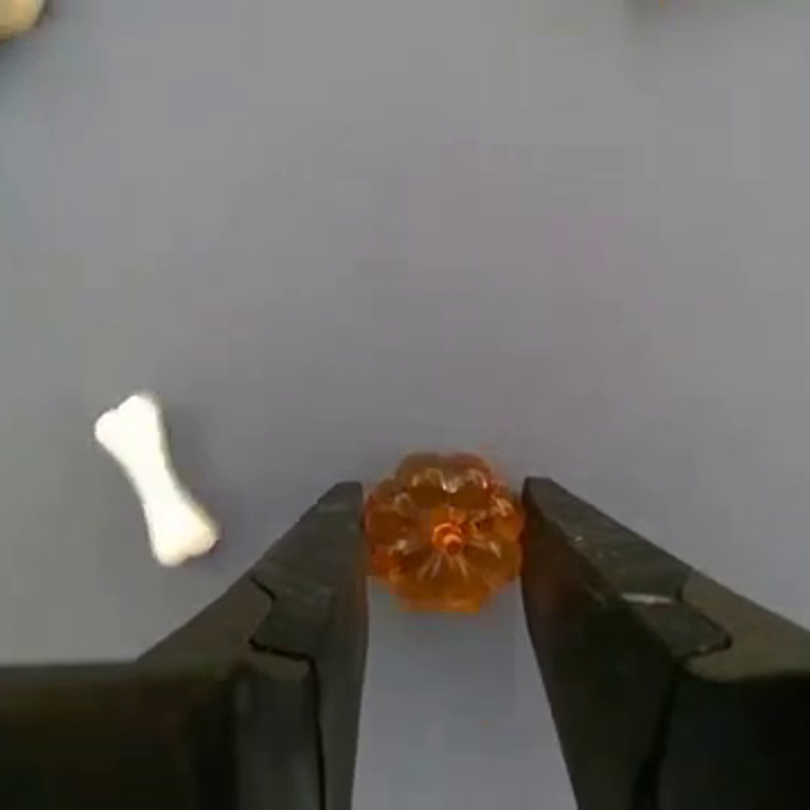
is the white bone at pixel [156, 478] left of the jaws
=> Yes.
